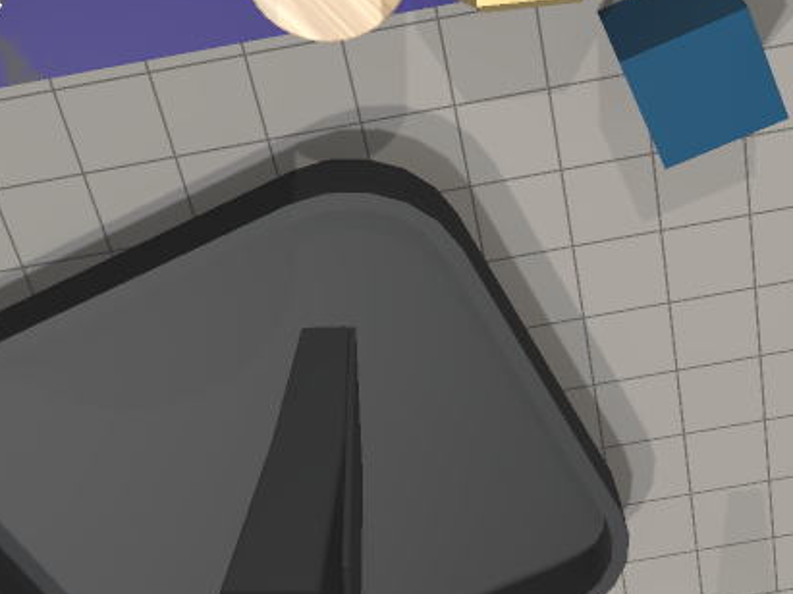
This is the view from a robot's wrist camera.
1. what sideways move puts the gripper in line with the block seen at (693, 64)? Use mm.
23 mm to the right
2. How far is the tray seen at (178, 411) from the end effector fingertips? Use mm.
around 144 mm
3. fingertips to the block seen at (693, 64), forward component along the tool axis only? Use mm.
around 74 mm
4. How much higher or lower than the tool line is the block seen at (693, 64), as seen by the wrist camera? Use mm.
11 mm up
